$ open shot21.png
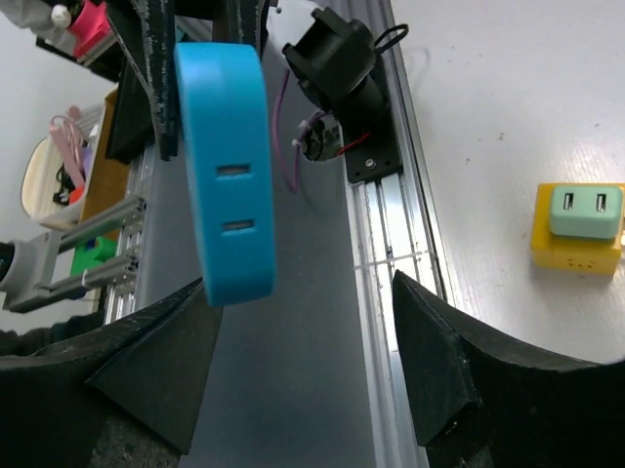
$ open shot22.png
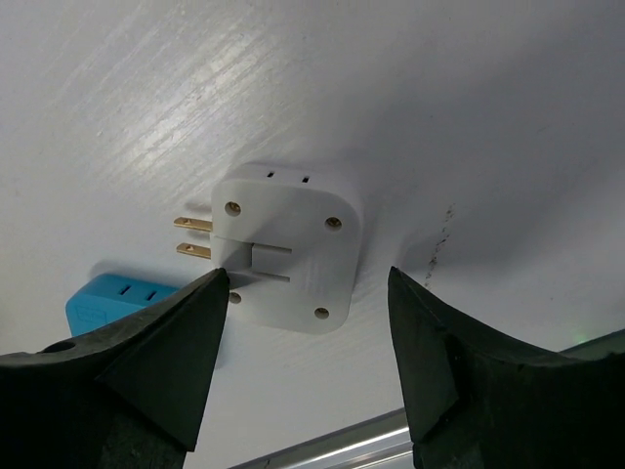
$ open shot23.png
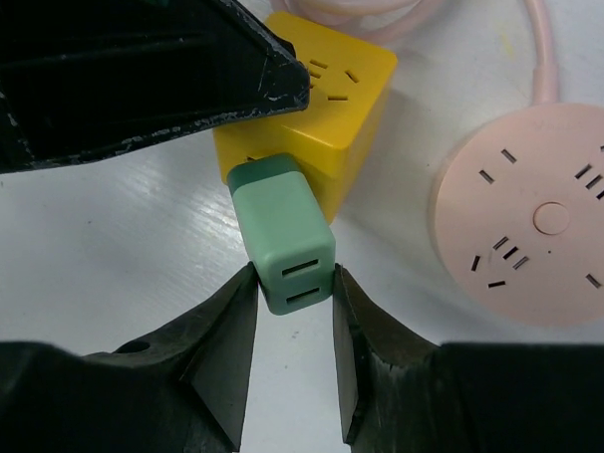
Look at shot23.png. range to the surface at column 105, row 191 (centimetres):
25
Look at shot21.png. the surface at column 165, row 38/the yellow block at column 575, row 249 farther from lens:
yellow block at column 575, row 249
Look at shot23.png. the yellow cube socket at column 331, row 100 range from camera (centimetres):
14
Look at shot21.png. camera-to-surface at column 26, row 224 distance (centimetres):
120
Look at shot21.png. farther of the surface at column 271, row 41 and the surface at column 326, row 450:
surface at column 271, row 41
